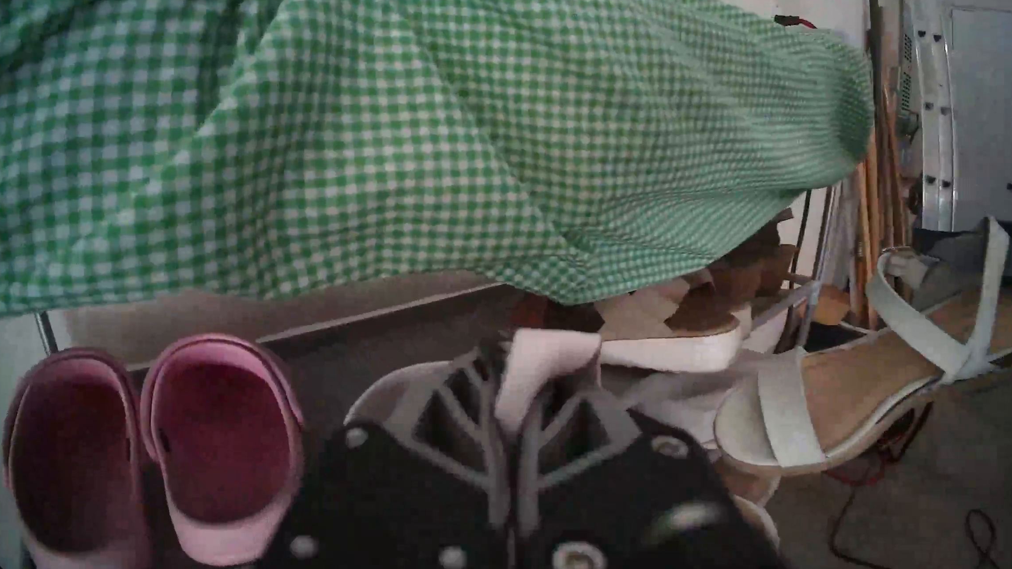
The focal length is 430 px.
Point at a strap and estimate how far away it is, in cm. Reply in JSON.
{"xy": [789, 427], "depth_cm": 28.2}
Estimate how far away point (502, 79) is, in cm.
17.7
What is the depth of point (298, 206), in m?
0.136
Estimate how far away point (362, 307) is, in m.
0.491
